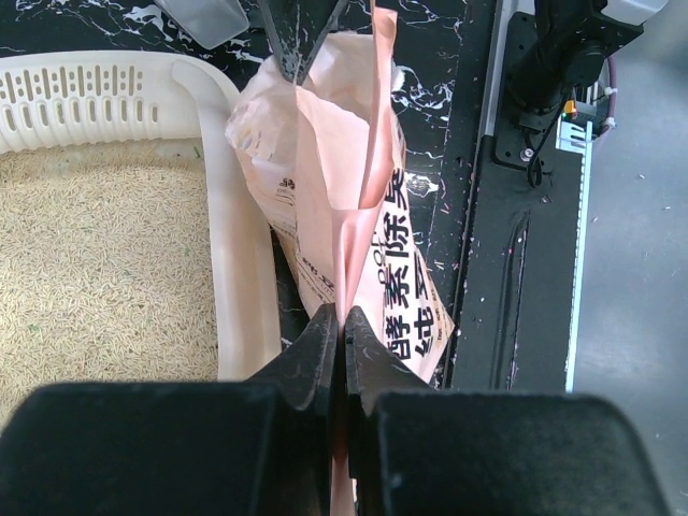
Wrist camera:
more distant of the spot at (x=128, y=199) / the spot at (x=645, y=256): spot at (x=645, y=256)
the spot at (x=547, y=321) z distance from camera (cm): 43.5
the spot at (x=140, y=177) / the spot at (x=202, y=19) distance (cm): 18.0
3D dist the spot at (x=645, y=256) to the spot at (x=128, y=199) (cm): 54.9
the spot at (x=63, y=43) z-depth (cm): 43.3
